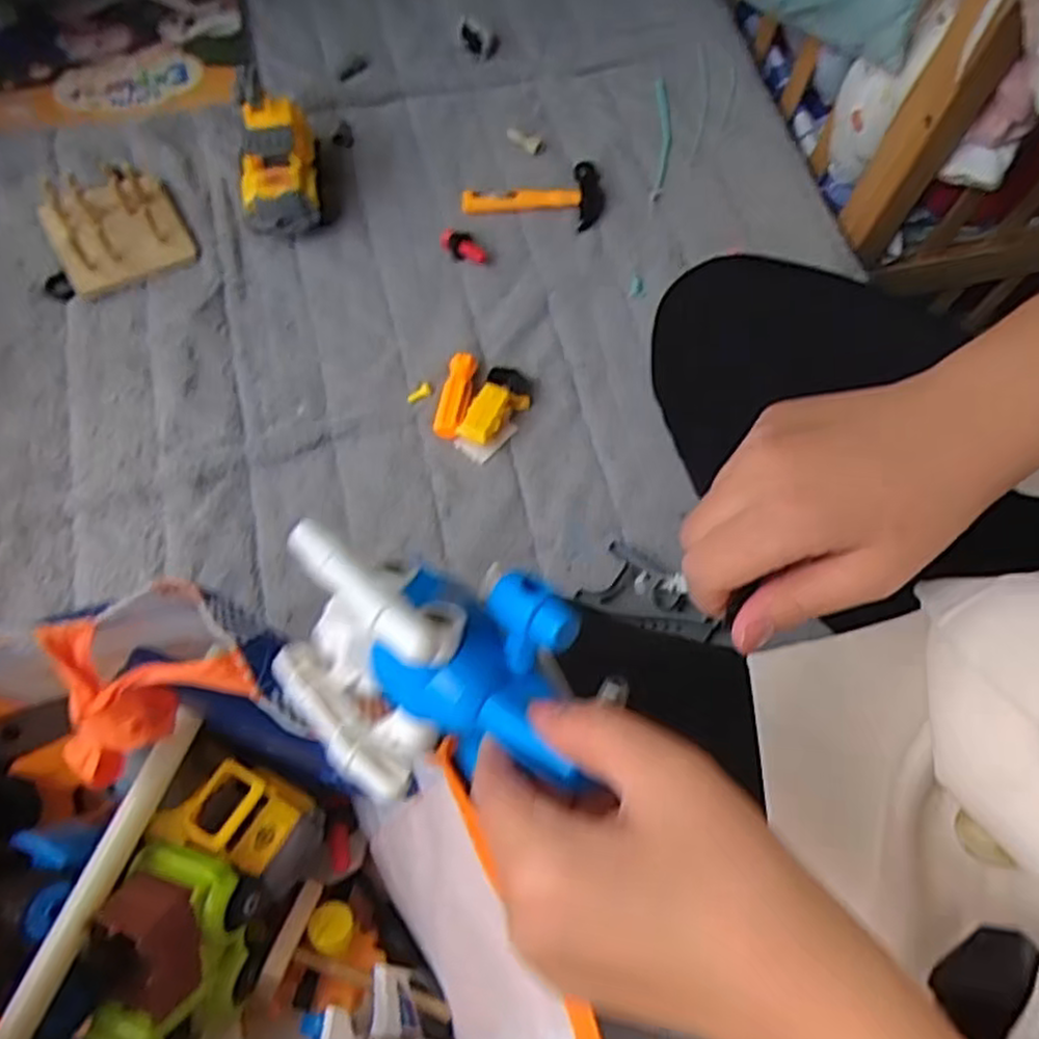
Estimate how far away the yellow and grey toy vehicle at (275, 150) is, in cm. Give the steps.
Opposite edges: (254, 66), (254, 230)
Actual span ≈ 16.0 cm
Span in pixels = 230 - 66 = 164 px
Focal length ≈ 760 px
Depth = focal length · actual span / span in pixels = 760 · 16.0 / 164 = 74.1 cm
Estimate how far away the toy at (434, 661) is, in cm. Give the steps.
Opposite edges: (279, 651), (565, 651)
Actual span ≈ 11.0 cm
Span in pixels = 565 - 279 = 286 px
Depth = focal length · actual span / span in pixels = 760 · 11.0 / 286 = 29.2 cm
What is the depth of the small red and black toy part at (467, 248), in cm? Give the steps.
Opposite edges: (440, 243), (488, 254)
Actual span ≈ 4.9 cm
Span in pixels = √((488 - 440)² + (254 - 243)²) = 49 px
Depth = focal length · actual span / span in pixels = 760 · 4.9 / 49 = 76.0 cm
